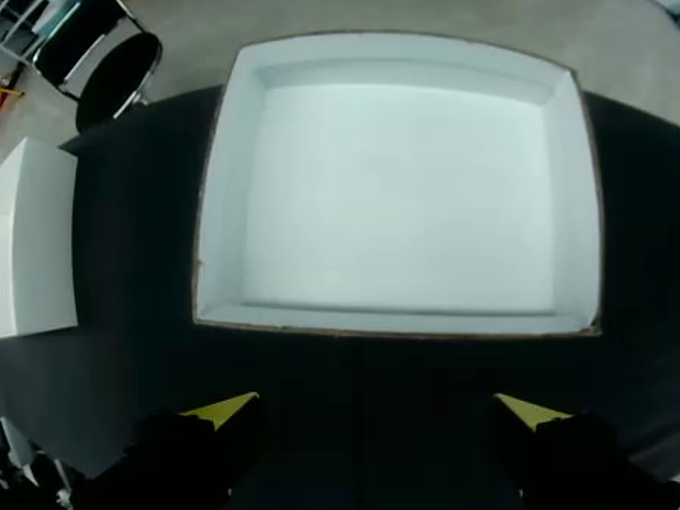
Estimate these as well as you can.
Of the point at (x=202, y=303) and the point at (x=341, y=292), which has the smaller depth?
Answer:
The point at (x=202, y=303)
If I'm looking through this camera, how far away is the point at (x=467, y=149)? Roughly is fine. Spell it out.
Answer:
Thirty-four centimetres
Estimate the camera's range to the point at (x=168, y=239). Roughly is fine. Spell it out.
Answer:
Thirty-eight centimetres
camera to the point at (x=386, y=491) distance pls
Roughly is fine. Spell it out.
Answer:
Thirty-two centimetres
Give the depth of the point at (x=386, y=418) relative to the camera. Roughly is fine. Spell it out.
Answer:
Thirty-three centimetres
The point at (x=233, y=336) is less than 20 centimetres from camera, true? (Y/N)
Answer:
N
